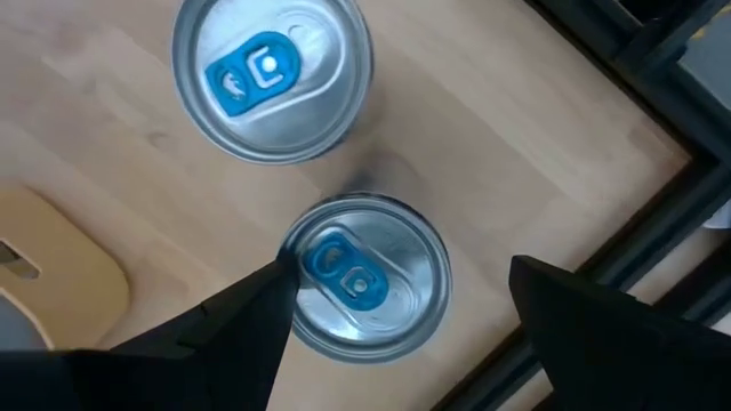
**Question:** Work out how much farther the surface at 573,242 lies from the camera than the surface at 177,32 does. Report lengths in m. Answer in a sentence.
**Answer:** Along the optical axis, the surface at 573,242 is offset behind the surface at 177,32 by 0.141 m.

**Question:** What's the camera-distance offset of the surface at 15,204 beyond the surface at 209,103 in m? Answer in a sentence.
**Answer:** From the viewpoint, the surface at 15,204 is farther than the surface at 209,103 by approximately 0.126 m.

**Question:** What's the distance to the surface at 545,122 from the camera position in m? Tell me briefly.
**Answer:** The depth of the surface at 545,122 is 0.215 m.

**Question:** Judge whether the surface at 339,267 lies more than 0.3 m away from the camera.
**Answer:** No.

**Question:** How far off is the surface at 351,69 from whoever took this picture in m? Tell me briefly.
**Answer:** The surface at 351,69 sits 0.088 m from the camera.

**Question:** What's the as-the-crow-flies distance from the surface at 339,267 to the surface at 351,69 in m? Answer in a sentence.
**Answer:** Taking depth into account, the surface at 339,267 and the surface at 351,69 are 0.053 m apart.

